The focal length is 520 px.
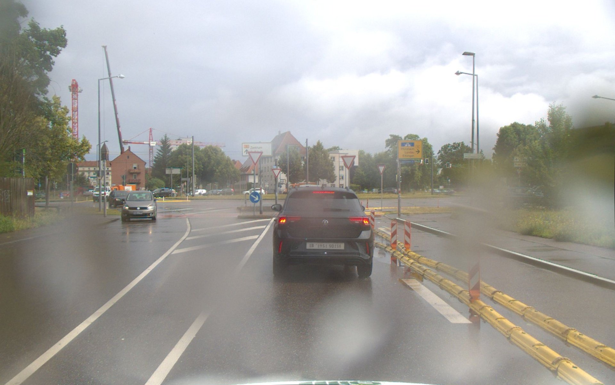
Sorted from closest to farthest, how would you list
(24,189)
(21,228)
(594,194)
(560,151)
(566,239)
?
1. (566,239)
2. (21,228)
3. (24,189)
4. (594,194)
5. (560,151)

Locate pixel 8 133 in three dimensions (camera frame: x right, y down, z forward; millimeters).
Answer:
(-13800, -2401, 23472)

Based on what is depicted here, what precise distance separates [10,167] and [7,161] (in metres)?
2.60

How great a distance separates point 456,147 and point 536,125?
512cm

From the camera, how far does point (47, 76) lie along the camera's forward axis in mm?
29994

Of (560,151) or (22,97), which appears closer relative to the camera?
(22,97)

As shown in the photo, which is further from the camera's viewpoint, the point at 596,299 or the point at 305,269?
the point at 305,269

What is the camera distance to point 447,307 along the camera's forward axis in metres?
6.96

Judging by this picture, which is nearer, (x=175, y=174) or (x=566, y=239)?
(x=566, y=239)

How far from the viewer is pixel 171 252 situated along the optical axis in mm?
12847

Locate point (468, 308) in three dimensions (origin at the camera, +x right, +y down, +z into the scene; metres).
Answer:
(2.08, 1.52, 6.93)

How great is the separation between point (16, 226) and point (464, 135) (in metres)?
23.6

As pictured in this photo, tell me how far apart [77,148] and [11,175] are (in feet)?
68.5

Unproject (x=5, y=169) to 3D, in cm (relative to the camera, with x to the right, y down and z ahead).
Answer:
(-1265, -79, 2130)

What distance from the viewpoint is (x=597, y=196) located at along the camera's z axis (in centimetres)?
2967

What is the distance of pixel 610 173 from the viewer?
2923cm

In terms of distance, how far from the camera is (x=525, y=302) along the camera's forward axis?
22.2 feet

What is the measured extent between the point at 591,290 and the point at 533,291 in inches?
45.6

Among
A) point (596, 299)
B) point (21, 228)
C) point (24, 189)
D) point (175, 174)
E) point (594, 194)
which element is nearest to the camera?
point (596, 299)

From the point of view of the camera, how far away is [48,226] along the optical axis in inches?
901

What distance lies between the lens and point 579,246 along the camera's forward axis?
12885 mm

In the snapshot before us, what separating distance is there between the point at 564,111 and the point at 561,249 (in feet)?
69.6

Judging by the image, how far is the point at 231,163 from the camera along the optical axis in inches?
1067
